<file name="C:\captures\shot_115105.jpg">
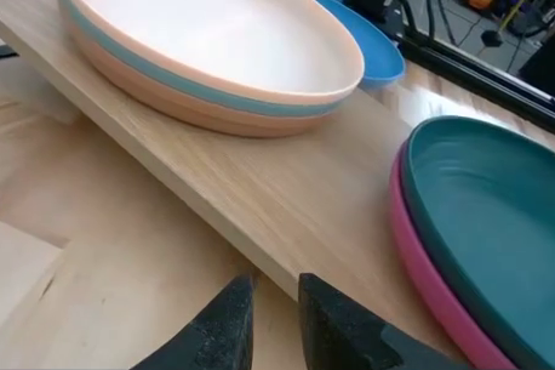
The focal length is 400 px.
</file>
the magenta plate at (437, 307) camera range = 157 millimetres
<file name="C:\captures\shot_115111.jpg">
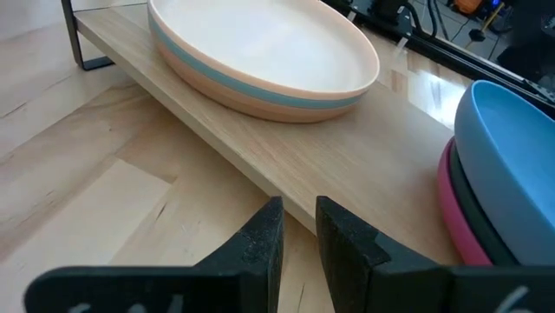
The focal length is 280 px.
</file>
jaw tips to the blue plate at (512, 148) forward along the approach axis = 118 millimetres
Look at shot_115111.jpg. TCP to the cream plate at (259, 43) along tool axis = 162 millimetres
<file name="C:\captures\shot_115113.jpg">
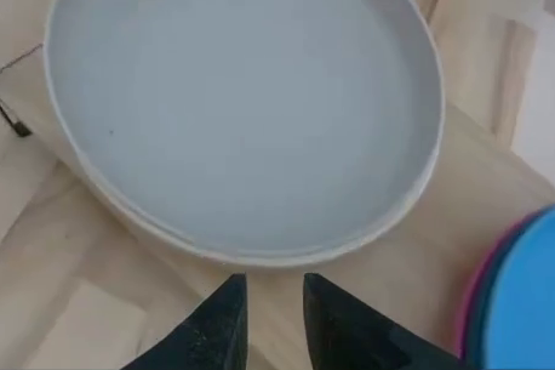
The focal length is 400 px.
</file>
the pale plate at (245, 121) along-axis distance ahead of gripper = 106 millimetres
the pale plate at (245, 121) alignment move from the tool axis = left: 10 millimetres, up: 32 millimetres
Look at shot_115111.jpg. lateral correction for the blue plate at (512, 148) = right
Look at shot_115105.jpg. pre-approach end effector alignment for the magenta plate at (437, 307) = right: 67 millimetres, down: 32 millimetres
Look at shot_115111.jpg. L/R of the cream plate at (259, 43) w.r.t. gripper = left
